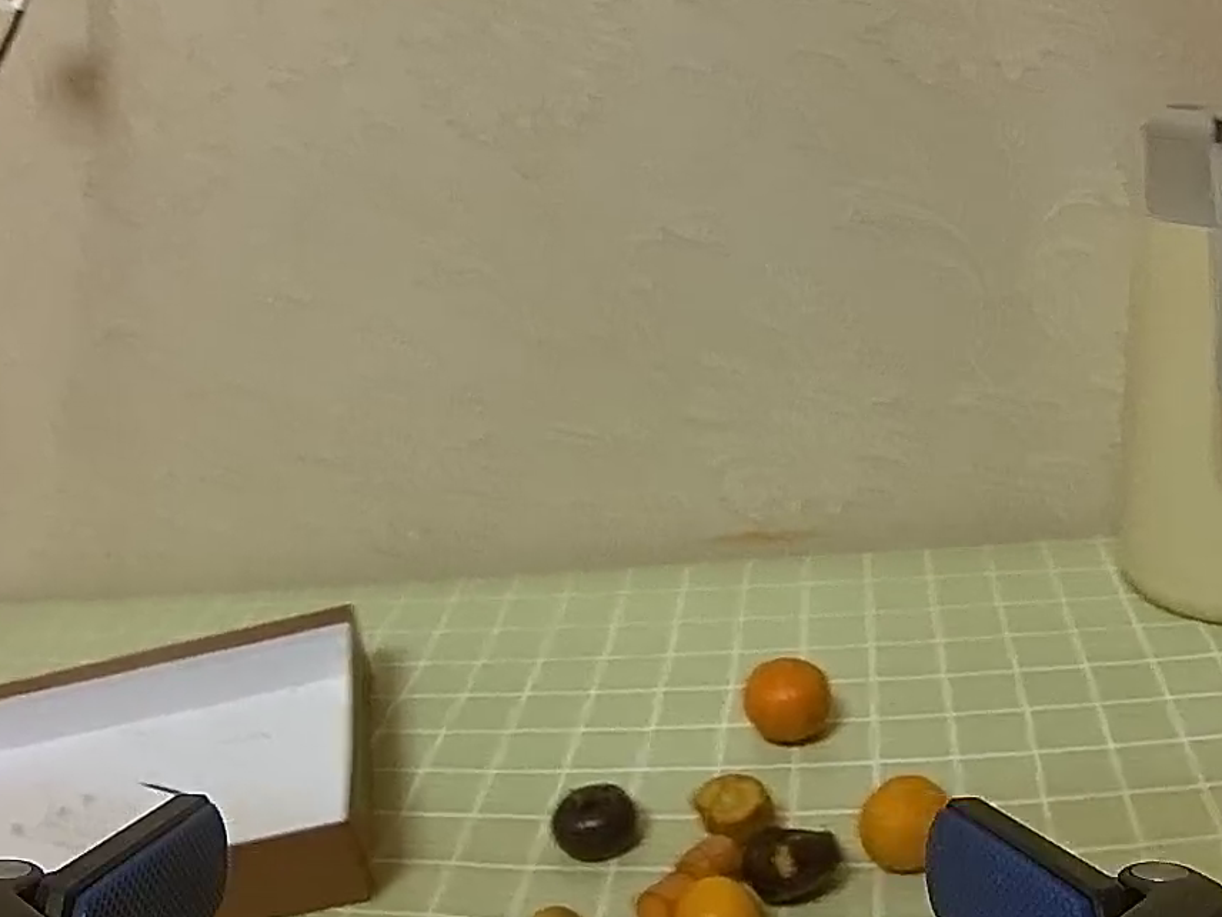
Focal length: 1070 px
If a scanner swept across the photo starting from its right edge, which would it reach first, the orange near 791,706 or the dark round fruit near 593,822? The orange.
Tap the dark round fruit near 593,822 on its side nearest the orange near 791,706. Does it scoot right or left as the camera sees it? Left.
